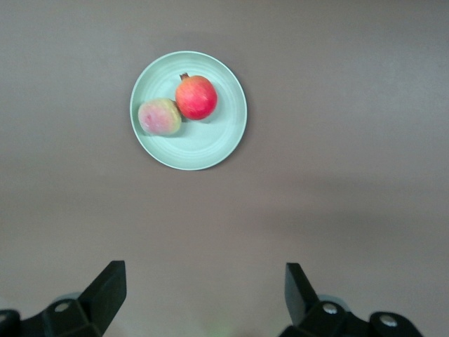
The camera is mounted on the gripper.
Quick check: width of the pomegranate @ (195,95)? 75 mm
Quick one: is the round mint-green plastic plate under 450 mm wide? yes
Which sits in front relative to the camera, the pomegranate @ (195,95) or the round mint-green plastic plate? the pomegranate
